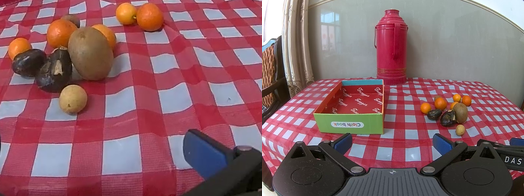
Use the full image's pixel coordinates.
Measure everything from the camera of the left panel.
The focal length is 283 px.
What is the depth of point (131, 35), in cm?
37.2
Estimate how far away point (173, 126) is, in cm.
22.9
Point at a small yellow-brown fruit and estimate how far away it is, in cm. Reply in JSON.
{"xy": [73, 98], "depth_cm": 24.9}
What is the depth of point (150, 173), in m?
0.19
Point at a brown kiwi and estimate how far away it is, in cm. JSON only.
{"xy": [91, 53], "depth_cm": 27.1}
